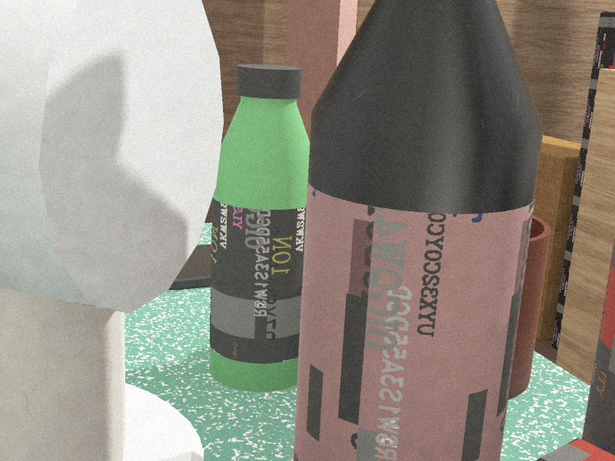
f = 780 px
Question: I want to know how far the bottle at (259, 234) is from pixel (220, 97).
Answer: Around 4.6 inches

Question: Under 30 inches from the camera, pixel (213, 207)?
Answer: Yes

Question: In this picture, how far from the camera is the bottle at (259, 234)?
Answer: Around 14.0 inches

